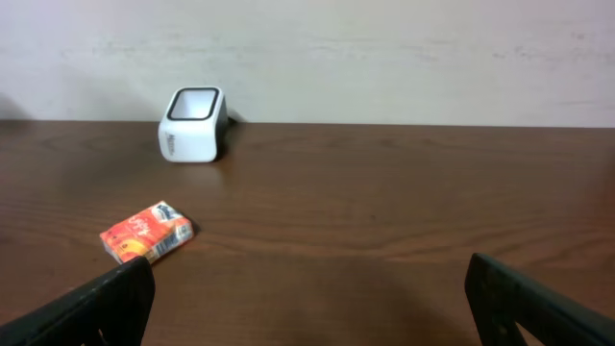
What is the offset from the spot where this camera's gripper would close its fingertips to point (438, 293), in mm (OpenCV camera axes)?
(121, 75, 184)

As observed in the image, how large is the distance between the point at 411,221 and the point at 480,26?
0.357m

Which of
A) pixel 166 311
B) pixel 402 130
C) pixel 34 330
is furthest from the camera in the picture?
pixel 402 130

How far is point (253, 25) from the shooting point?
520 millimetres

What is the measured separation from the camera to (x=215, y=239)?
1.129 ft

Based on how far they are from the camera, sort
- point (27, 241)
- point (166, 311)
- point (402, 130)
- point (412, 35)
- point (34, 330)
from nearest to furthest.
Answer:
point (34, 330)
point (166, 311)
point (27, 241)
point (412, 35)
point (402, 130)

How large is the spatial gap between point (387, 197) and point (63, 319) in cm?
37.3

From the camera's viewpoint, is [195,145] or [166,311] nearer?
[166,311]

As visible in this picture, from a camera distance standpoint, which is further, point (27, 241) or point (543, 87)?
point (543, 87)

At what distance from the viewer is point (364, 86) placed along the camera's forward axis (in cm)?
56.0

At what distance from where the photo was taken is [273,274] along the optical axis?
30.2 centimetres

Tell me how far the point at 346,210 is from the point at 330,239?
5.5 cm

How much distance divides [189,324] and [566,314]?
0.267 m

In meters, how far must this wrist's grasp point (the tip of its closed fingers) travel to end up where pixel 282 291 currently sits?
0.206

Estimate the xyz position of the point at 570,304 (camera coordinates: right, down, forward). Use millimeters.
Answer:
(57, 28, 66)

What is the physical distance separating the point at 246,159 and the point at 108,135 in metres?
0.300

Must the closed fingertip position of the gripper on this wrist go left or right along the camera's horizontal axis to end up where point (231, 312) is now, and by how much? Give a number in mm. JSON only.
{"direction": "left", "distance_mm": 63}

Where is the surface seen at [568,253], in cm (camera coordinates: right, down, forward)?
(26.9, 8.3, 31.5)

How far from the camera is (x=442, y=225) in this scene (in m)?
0.354

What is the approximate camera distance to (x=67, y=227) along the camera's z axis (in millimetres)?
368

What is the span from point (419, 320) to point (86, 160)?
0.536m

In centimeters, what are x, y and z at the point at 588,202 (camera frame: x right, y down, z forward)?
(35.3, 3.8, 38.4)

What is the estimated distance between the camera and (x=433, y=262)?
12.12 inches

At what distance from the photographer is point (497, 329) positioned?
8.4 centimetres

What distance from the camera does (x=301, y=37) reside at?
524 mm

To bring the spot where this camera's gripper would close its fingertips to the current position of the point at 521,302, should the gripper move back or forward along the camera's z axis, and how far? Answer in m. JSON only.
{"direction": "back", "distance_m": 0.021}

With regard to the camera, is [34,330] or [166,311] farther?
[166,311]
